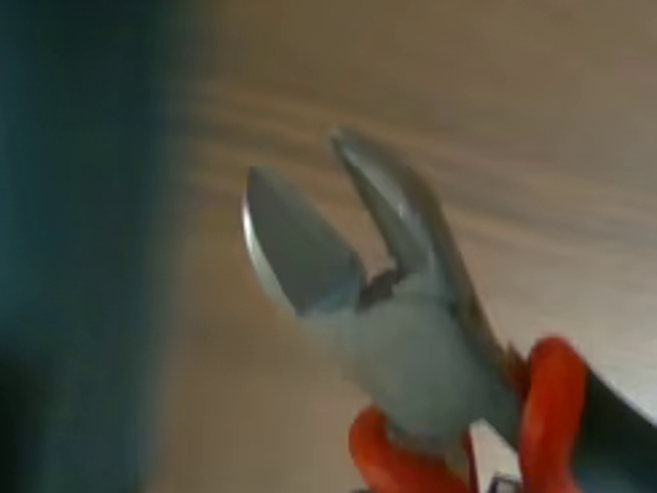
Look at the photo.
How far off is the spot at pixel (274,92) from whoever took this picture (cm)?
27.7cm or so.
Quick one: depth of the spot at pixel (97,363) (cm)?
Somewhere near 30.9cm.
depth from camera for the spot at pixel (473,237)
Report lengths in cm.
Somewhere near 27.9cm.
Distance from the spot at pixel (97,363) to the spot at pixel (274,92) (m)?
Roughly 0.112m in a straight line.
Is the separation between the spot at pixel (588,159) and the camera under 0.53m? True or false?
true
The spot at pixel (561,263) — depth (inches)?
Around 10.9in.
